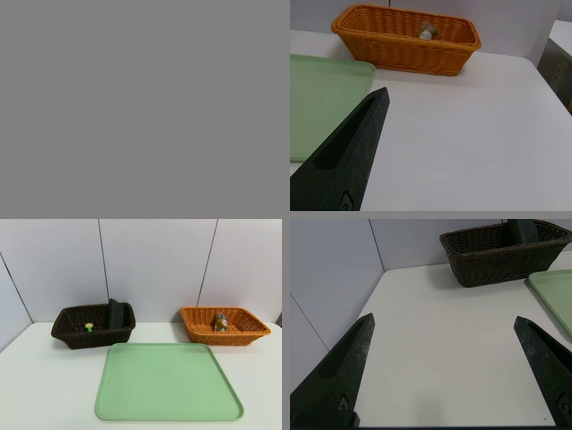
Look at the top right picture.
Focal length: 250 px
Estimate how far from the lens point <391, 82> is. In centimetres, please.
49.1
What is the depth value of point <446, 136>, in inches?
15.0
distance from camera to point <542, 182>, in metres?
0.321
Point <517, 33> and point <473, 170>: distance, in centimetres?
46.3
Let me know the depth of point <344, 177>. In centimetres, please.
7.6
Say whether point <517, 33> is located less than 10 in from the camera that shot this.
no
